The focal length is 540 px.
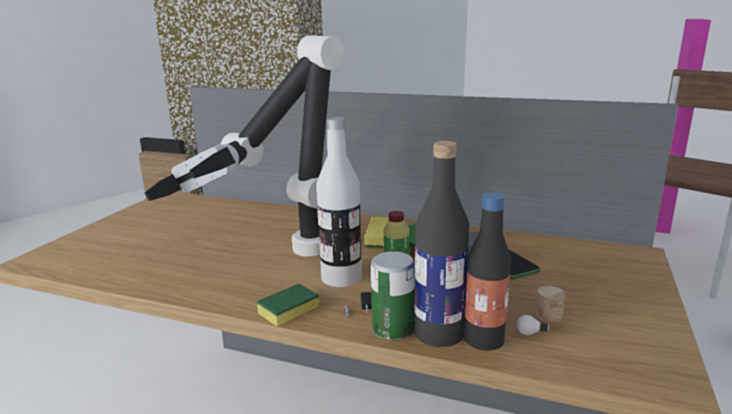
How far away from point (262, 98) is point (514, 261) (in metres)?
0.864

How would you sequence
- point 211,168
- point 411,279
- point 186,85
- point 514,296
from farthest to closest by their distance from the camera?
point 186,85
point 514,296
point 211,168
point 411,279

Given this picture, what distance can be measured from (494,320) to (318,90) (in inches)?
21.07

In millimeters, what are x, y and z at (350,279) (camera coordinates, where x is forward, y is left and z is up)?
(977, 28, -131)

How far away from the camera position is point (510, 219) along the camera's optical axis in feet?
4.557

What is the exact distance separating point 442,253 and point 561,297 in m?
0.238

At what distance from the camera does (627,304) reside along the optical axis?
90.2cm

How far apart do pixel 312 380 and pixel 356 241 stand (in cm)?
94.0

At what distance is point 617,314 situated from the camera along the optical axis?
0.872m

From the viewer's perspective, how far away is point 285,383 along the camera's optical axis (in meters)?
1.731

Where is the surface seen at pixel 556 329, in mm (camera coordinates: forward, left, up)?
(836, -297, -191)

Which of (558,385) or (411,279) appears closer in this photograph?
(558,385)

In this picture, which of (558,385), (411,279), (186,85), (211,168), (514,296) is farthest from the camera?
(186,85)

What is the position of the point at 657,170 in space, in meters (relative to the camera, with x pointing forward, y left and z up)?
(1.229, -0.668, 0.084)

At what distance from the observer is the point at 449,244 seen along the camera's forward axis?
739 millimetres

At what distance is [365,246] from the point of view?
1133 millimetres

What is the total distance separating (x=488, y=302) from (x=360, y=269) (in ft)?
0.978

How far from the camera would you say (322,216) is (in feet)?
3.093

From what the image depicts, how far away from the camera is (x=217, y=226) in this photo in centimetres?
126.3

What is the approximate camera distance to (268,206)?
138.4 centimetres

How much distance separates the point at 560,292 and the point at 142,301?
71.1cm

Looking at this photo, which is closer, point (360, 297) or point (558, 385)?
point (558, 385)
